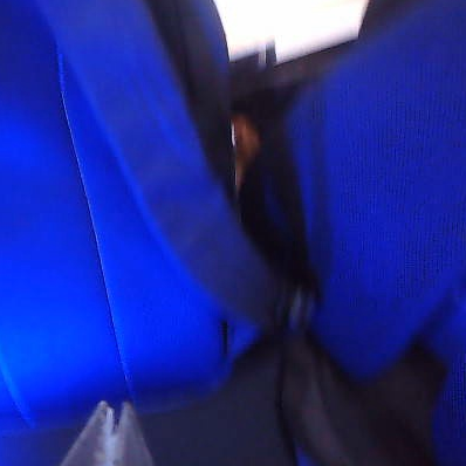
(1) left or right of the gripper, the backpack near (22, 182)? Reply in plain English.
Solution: From the hand's current position, the backpack near (22, 182) is to the left.
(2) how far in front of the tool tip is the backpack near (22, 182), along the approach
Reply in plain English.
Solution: The along-axis distance from the fingertips to the backpack near (22, 182) works out to 26.2 centimeters.
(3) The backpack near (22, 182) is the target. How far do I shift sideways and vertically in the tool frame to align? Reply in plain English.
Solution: In the gripper frame, pointing the fingers straight at the backpack near (22, 182) calls for a shift of 9.9 centimeters to the left and 10.2 centimeters down.
